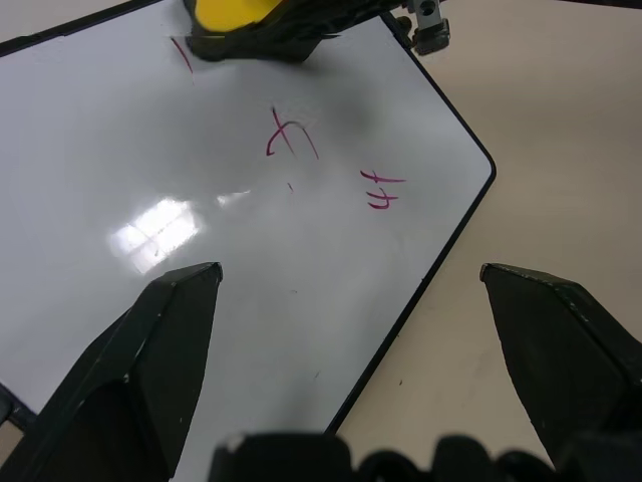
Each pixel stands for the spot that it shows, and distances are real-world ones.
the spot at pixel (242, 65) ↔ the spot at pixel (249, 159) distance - 0.042 meters
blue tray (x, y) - blue tray not found
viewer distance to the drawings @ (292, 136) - 0.168 meters
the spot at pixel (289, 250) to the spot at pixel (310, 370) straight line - 0.046 meters
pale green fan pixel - not in frame
